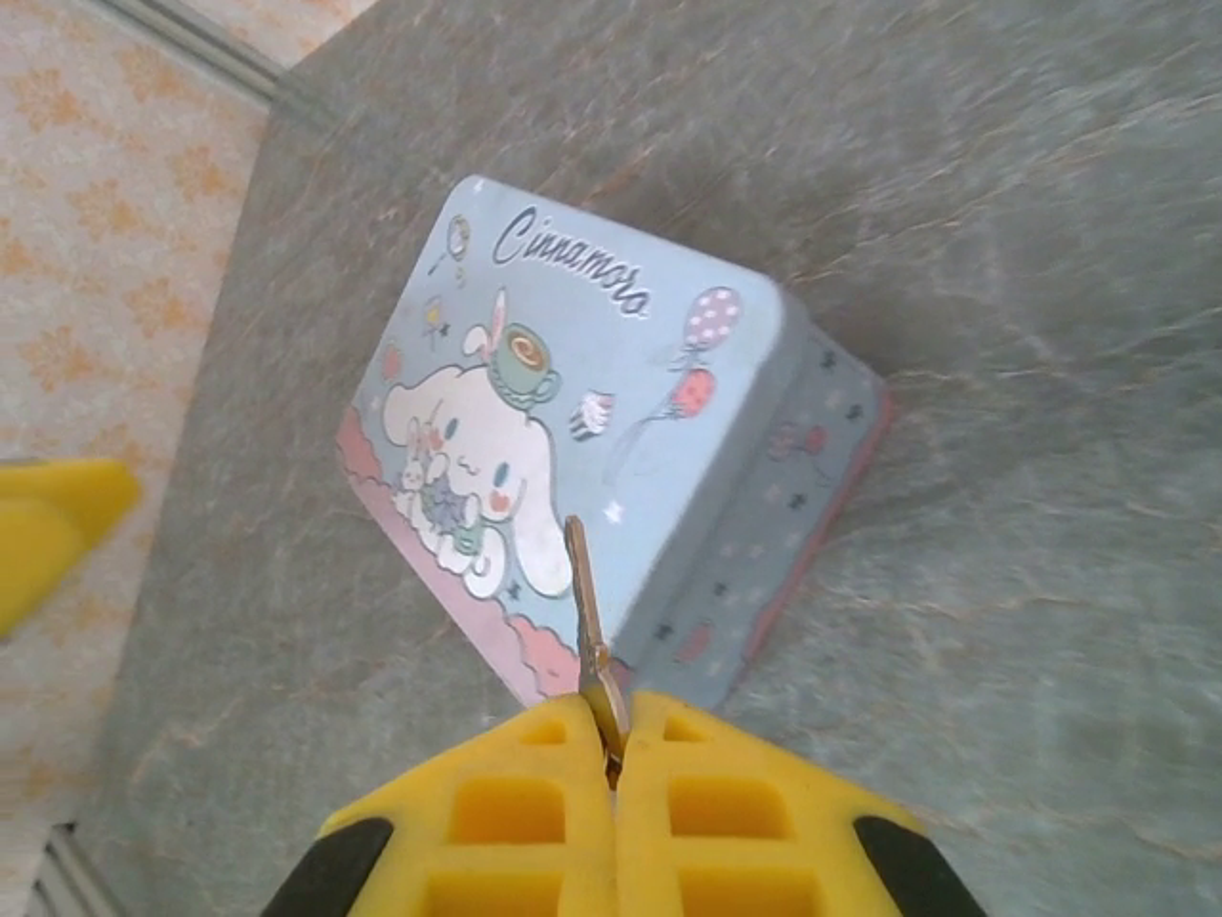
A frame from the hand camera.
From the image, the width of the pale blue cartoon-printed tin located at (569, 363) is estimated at 12.7 cm.
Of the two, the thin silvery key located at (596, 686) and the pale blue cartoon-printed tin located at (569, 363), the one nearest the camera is the thin silvery key.
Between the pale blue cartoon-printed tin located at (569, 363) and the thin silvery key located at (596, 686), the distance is 14.3 cm.
